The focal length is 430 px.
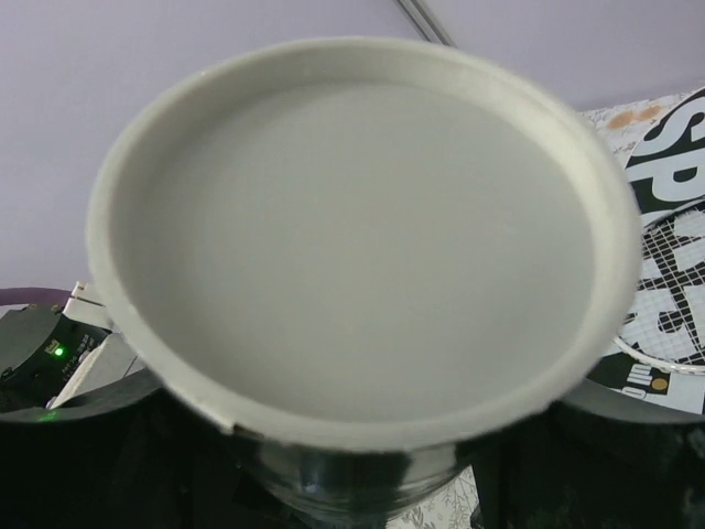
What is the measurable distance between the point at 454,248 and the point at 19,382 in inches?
9.03

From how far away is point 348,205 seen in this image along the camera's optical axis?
7.8 cm

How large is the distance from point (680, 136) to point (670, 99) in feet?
0.409

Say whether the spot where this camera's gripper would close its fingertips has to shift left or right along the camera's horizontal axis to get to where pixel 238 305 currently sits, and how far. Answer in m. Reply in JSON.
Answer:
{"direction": "left", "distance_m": 0.017}

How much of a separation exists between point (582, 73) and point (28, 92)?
2.735ft

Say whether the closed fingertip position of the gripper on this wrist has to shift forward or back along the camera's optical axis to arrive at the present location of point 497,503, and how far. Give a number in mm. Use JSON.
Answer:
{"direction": "back", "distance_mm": 48}

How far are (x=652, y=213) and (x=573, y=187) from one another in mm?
503

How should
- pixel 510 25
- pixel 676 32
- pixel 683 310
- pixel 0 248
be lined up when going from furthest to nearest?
pixel 510 25
pixel 0 248
pixel 676 32
pixel 683 310

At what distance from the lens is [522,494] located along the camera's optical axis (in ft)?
0.281

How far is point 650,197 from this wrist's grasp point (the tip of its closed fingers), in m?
0.499

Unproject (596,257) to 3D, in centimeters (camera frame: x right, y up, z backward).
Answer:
(3.9, 0.2, -7.0)

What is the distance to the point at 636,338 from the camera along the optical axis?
1.349ft

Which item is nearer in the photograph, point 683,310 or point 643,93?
point 683,310

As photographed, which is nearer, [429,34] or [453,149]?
[453,149]

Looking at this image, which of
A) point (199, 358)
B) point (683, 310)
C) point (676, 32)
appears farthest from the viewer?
point (676, 32)

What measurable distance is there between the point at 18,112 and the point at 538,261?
76.3 centimetres

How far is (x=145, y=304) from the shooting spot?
0.212 feet

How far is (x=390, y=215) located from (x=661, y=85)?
2.439 ft

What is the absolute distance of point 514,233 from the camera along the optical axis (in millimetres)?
74

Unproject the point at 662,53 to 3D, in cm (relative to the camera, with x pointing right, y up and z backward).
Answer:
(41.7, 29.4, -58.2)

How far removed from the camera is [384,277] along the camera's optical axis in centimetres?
7.2

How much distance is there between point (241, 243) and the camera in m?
0.075

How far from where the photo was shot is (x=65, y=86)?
0.613m

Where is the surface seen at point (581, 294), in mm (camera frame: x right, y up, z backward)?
(35, -4, -67)

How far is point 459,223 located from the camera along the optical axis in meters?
0.076

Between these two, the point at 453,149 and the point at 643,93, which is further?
the point at 643,93

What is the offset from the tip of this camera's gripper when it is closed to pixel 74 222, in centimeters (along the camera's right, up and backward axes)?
(-42.7, 9.1, -49.9)
